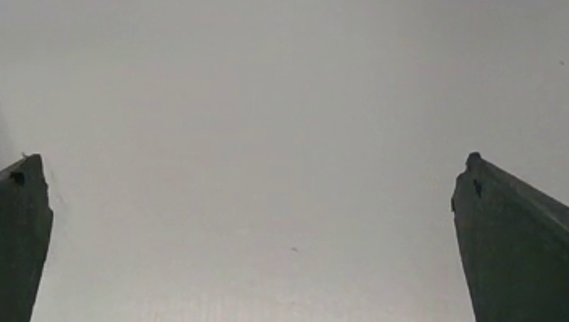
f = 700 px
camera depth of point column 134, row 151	12.6 in
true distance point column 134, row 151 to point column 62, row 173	1.7 in
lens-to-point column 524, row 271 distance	4.5 in
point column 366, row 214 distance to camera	11.3 in
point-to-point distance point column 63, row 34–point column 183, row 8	2.6 in
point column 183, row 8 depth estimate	12.0 in
